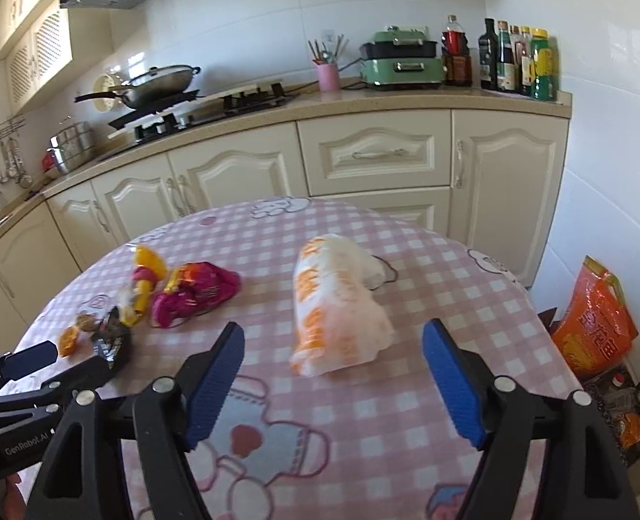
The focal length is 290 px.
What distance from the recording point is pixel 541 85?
558mm

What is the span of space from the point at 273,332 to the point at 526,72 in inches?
38.70

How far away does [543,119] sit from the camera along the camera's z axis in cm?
57.6

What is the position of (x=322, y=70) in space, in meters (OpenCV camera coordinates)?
(0.002, -0.697, 0.925)

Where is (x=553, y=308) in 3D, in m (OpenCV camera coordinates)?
(0.819, 0.183, 0.789)

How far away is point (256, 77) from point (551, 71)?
1130mm

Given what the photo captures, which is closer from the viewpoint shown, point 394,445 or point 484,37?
point 394,445

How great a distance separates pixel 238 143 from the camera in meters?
0.73

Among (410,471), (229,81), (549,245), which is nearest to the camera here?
(410,471)

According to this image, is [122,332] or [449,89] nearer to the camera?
[122,332]

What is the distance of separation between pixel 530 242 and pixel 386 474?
39.71 inches

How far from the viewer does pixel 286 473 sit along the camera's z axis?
0.12 m

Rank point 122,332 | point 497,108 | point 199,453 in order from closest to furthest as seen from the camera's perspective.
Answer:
point 199,453 < point 122,332 < point 497,108

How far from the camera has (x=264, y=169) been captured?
77.1cm

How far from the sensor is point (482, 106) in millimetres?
596

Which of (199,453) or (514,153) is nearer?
(199,453)

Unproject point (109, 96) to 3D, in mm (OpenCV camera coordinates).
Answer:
(-789, -590, 752)

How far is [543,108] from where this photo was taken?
0.56m

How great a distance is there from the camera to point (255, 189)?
80.8cm

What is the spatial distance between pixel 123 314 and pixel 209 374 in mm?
197

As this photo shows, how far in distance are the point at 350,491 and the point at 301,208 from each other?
30.1 cm

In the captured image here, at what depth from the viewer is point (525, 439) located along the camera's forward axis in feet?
0.16

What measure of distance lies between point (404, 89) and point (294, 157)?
376mm
